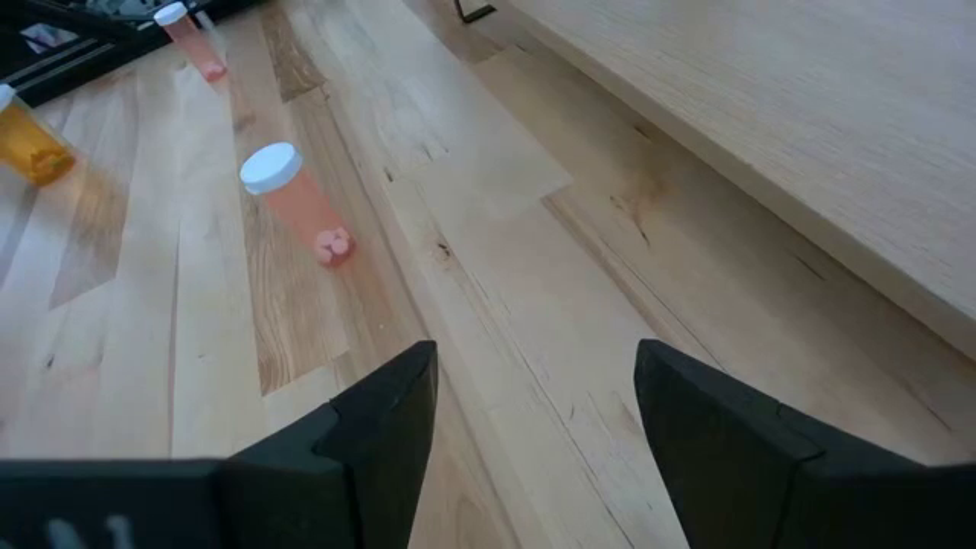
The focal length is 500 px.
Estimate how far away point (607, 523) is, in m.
0.151
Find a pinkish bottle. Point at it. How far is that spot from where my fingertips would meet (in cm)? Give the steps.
Where the fingertips would meet: pixel (542, 359), depth ≈ 10.9 cm
Pinkish bottle: pixel (298, 199), depth ≈ 23.1 cm
Forward = object depth - fingertip depth = 23.1 - 10.9 = 12.2 cm
Right of the fingertips ≈ -10.3 cm
Down from the fingertips ≈ -5.4 cm
Total distance = √(forward² + right² + down²) = √(12.2² + (-10.3)² + (-5.4)²) = 16.9 cm
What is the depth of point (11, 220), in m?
0.401
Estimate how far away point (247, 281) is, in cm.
27.1
